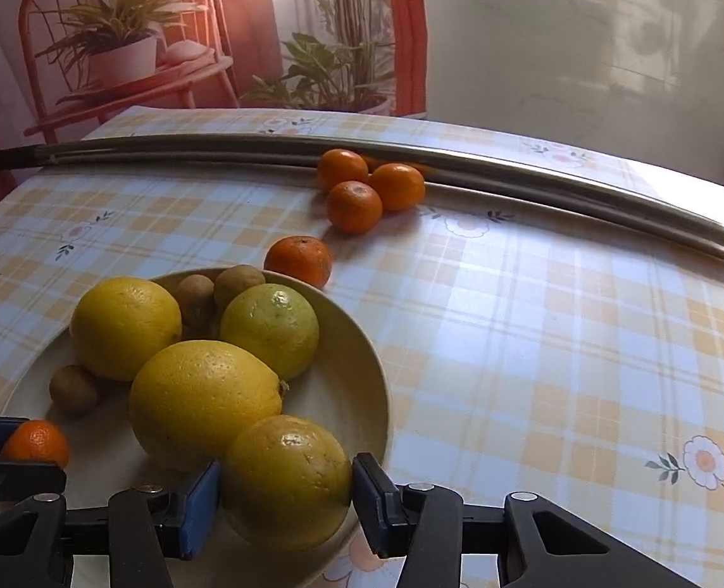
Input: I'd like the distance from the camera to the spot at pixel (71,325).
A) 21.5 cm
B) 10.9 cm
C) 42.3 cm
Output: A) 21.5 cm
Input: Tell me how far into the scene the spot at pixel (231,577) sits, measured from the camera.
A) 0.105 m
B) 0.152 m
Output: B) 0.152 m
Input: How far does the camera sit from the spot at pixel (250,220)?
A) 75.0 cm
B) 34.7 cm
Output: B) 34.7 cm
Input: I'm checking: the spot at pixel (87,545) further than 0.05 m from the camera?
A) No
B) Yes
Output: B) Yes
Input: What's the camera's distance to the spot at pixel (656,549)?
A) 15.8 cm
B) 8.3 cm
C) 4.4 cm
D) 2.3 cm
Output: A) 15.8 cm
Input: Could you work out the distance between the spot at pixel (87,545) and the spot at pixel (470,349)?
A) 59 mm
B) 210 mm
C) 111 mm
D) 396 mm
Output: B) 210 mm
